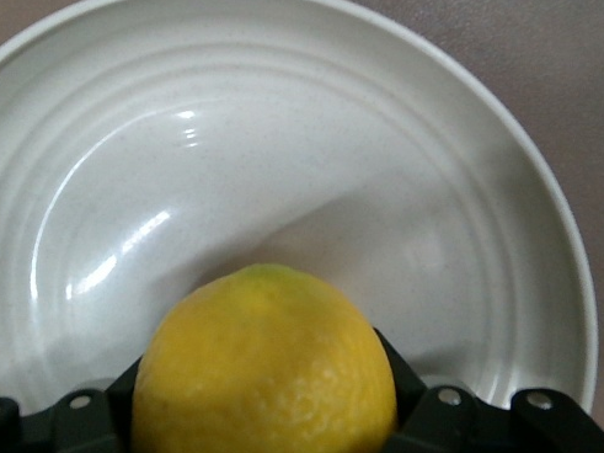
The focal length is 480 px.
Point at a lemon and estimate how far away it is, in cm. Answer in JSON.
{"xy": [263, 367], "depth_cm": 9.5}
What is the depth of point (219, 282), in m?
0.117
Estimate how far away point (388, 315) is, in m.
0.141
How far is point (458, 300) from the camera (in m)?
0.137
